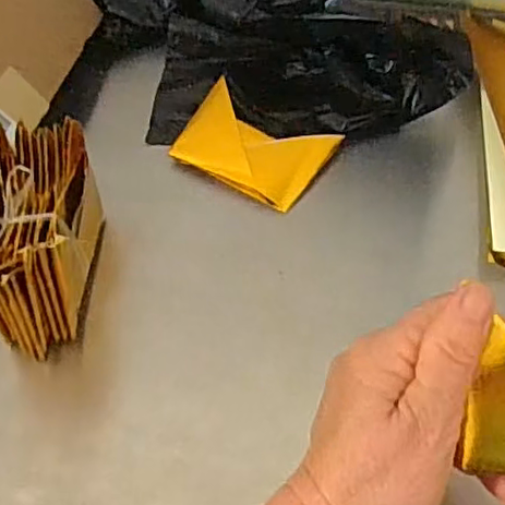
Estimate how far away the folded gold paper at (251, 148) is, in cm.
48.0
